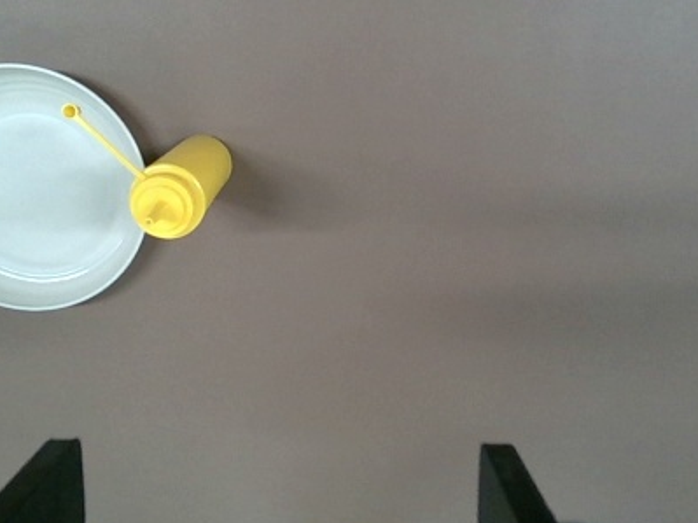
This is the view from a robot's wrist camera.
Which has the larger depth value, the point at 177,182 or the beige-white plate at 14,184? The beige-white plate at 14,184.
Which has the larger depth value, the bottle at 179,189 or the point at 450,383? The point at 450,383.
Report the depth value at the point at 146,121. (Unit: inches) About 20.9 inches.
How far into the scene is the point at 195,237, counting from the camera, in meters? About 0.562 meters.
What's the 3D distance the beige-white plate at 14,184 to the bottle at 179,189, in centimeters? About 21.7 centimeters.
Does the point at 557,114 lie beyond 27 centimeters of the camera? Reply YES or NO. YES.
